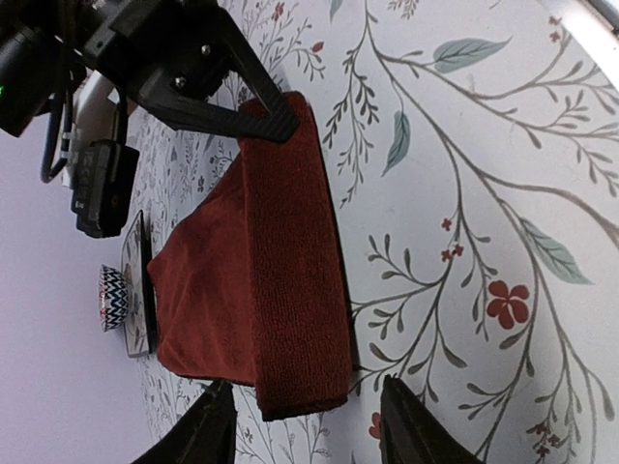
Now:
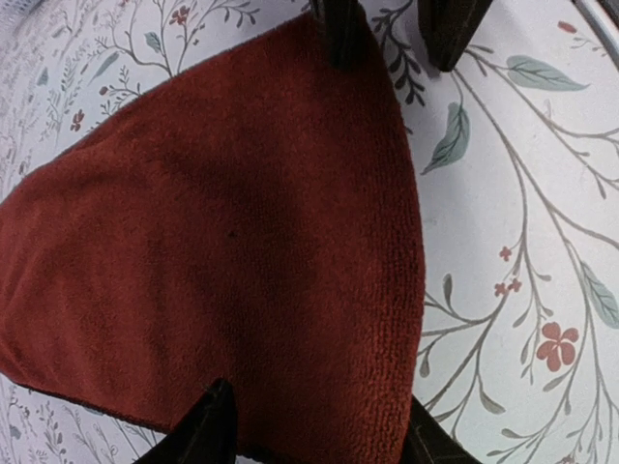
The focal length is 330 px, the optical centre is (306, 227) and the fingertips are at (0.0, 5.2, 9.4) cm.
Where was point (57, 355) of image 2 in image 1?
[205, 348]
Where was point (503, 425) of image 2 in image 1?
[467, 380]
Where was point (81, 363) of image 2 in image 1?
[218, 350]
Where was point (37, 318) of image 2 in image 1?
[192, 324]
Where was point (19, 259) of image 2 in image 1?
[178, 285]
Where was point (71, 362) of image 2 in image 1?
[212, 351]
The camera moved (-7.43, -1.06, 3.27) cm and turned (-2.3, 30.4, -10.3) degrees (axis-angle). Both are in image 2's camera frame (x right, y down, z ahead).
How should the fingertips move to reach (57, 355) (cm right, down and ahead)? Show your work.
Match in image 1: (205, 348)
Lens distortion: too large to triangulate
Depth ≈ 13.4 cm
Right of the camera ≈ -13.5 cm
Down from the camera ≈ 6.9 cm
Offset = (right, down, depth) − fingertips = (-13.5, 6.9, 13.4) − (0.0, 5.2, 9.4) = (-13.5, 1.7, 4.0) cm
Would the fingertips close on that exact spot? no
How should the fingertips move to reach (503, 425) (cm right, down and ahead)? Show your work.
Match in image 1: (467, 380)
Lens distortion: too large to triangulate
Depth ≈ 8.0 cm
Right of the camera ≈ 6.4 cm
Down from the camera ≈ 6.4 cm
Offset = (right, down, depth) − fingertips = (6.4, 6.4, 8.0) − (0.0, 5.2, 9.4) = (6.4, 1.2, -1.4) cm
Would the fingertips close on that exact spot? no
